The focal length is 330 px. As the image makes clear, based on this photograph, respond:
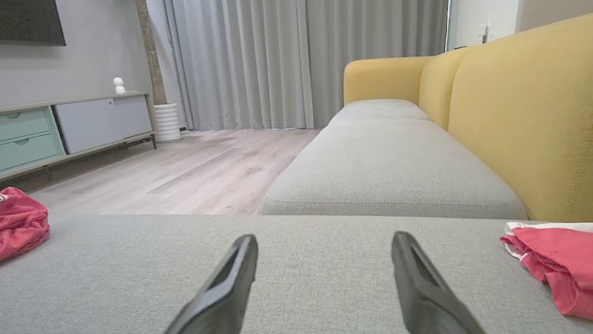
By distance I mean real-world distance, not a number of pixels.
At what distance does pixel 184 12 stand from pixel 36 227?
12.976 feet

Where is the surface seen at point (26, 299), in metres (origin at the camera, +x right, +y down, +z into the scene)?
(-0.275, 0.134, 0.332)

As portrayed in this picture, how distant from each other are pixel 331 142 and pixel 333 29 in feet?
9.287

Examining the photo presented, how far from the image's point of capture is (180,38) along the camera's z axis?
13.113ft

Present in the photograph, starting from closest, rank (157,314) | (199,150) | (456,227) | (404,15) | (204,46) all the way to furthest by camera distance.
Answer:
1. (157,314)
2. (456,227)
3. (199,150)
4. (404,15)
5. (204,46)

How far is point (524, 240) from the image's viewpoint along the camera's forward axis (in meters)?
0.323

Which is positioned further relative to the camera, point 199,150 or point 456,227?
point 199,150

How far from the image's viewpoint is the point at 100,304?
311mm

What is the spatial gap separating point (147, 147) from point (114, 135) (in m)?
0.550

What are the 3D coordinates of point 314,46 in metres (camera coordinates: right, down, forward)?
(0.199, -1.242, 3.690)

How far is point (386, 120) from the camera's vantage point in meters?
1.511

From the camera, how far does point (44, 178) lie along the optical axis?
2413 millimetres

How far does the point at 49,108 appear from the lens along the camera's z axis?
2213 mm

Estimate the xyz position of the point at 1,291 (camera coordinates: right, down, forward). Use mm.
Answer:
(-318, 133, 353)

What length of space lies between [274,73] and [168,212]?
2569mm

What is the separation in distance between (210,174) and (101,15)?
1951 mm

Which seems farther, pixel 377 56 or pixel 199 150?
pixel 377 56

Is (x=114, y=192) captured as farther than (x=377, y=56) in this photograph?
No

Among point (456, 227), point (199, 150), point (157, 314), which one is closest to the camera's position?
point (157, 314)

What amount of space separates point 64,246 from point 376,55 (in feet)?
11.604

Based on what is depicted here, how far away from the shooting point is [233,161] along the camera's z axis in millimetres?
2517

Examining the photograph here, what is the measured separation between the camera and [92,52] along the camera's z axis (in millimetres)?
3005

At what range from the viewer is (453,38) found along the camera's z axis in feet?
9.896
